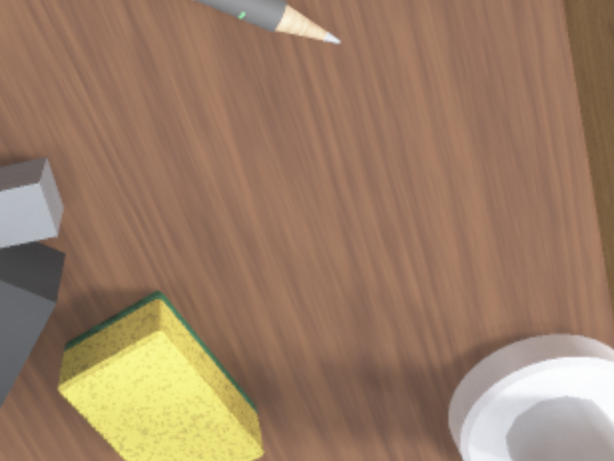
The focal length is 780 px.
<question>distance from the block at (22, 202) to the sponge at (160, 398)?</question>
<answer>0.111 m</answer>
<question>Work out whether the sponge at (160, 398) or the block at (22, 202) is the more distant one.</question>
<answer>the sponge</answer>
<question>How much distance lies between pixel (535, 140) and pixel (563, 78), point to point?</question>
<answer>0.027 m</answer>
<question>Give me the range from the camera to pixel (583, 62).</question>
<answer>1.143 m</answer>
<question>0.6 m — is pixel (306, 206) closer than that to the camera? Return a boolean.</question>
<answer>true</answer>
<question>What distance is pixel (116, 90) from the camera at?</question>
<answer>0.308 m</answer>
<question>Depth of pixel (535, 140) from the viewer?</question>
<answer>0.354 m</answer>
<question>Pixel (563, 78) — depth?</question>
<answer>0.342 m</answer>
